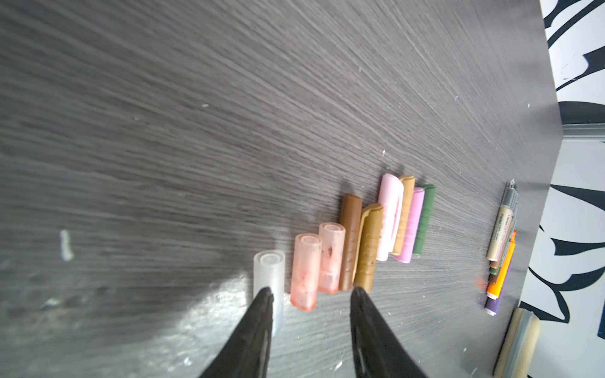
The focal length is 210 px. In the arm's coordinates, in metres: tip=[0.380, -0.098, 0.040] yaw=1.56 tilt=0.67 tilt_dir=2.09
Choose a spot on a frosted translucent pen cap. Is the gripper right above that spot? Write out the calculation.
Frosted translucent pen cap: pixel (269, 260)
Going straight down, the gripper lands at: (287, 281)
Error right in the picture ≈ -0.009 m
Error up in the picture ≈ 0.012 m
Picture right, in the arm's axes = (cos(yaw), sin(yaw)) = (cos(1.56), sin(1.56)) = (0.011, 1.000)
Picture up, in the arm's axes = (-sin(yaw), cos(yaw)) = (-1.000, 0.011)
Move = error right × picture right + error up × picture up = -0.009 × (0.011, 1.000) + 0.012 × (-1.000, 0.011) = (-0.012, -0.009) m
Target = tip + move = (0.380, -0.098) + (-0.012, -0.009) = (0.368, -0.107) m
Length of the move = √((-0.012)² + (-0.009)²) = 0.015 m
Lined up (within 0.02 m)? 0.015 < 0.02, so yes
